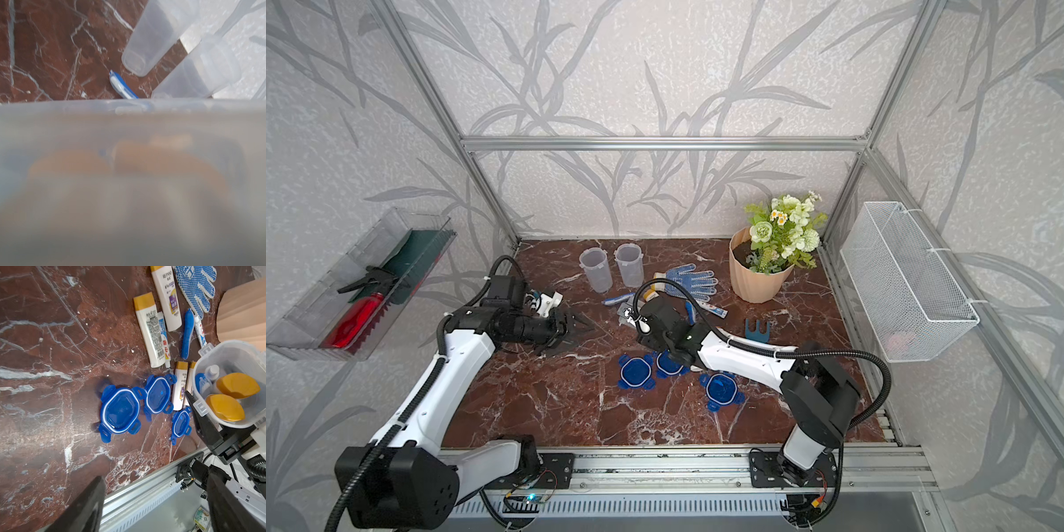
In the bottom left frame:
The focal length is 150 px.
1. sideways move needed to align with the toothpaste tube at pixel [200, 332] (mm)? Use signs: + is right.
122
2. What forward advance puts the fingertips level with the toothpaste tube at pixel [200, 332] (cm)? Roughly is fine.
37
